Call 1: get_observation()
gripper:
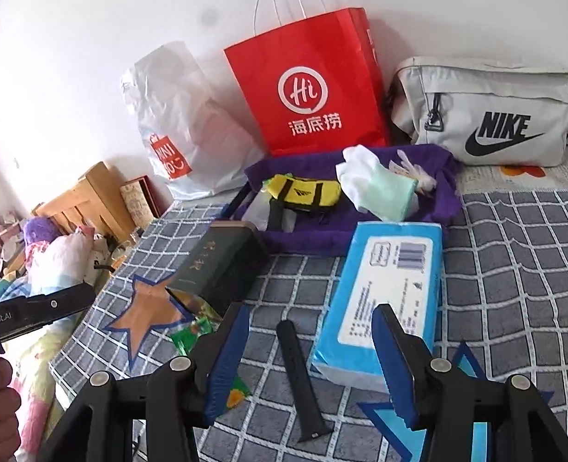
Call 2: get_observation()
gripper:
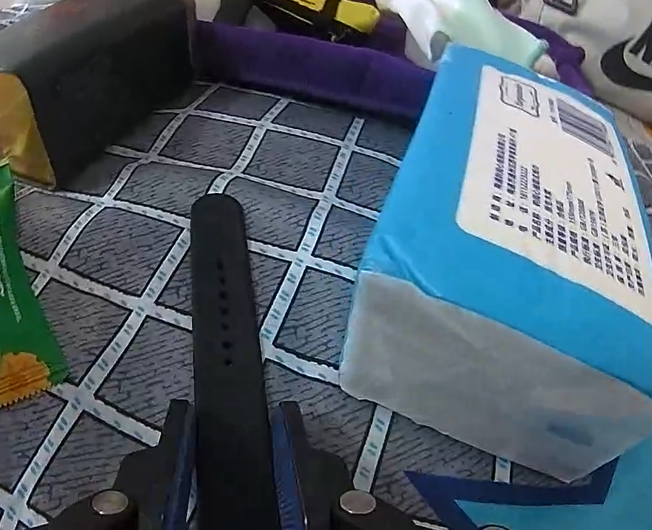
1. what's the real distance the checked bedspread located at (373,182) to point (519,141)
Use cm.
~7.9cm
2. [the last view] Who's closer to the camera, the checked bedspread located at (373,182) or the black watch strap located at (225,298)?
the black watch strap
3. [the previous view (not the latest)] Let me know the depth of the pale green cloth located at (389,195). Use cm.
~32.3cm
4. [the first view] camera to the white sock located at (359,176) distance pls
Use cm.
~34.8cm
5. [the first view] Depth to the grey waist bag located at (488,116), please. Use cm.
~31.5cm
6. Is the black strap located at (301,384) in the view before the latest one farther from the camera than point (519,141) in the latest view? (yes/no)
yes
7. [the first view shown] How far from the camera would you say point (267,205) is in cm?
~43.6cm
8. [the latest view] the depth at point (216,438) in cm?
~11.3cm
